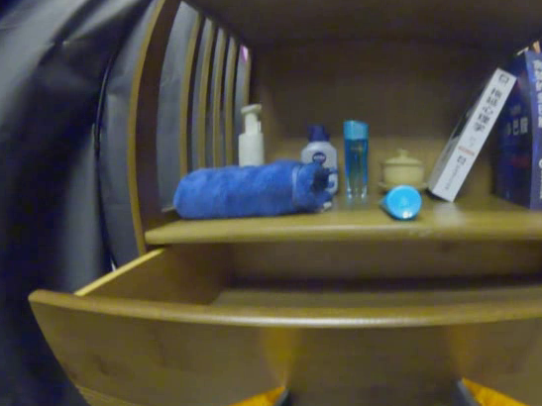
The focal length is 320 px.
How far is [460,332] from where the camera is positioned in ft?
0.346

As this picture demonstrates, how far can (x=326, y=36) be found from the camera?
0.556 m

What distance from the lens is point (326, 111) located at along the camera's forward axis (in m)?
0.604

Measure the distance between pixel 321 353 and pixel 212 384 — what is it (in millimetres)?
66

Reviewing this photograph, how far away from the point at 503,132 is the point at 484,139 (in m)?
0.097

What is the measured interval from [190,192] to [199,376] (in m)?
0.256

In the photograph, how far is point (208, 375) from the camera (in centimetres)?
14.2

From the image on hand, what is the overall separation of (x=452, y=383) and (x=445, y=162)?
1.302 feet

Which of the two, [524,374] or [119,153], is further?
[119,153]

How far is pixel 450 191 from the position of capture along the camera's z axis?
401mm

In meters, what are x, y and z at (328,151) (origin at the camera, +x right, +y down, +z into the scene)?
(0.093, -0.103, 0.544)

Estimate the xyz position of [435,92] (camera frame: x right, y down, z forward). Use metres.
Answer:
(0.291, -0.263, 0.542)

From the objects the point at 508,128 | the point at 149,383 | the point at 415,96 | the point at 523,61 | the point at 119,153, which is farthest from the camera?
the point at 119,153

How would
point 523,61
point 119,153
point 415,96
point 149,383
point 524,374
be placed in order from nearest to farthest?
point 524,374 < point 149,383 < point 523,61 < point 415,96 < point 119,153

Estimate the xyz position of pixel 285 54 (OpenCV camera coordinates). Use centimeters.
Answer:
(0.3, -35.5, 61.5)

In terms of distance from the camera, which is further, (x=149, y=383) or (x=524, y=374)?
(x=149, y=383)

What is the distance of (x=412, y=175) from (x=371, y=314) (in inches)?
16.06

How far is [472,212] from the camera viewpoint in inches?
12.32

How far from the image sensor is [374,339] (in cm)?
11.6

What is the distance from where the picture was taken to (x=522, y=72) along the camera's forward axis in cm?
32.2

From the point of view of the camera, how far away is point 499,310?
0.105 meters

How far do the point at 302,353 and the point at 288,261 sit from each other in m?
0.318
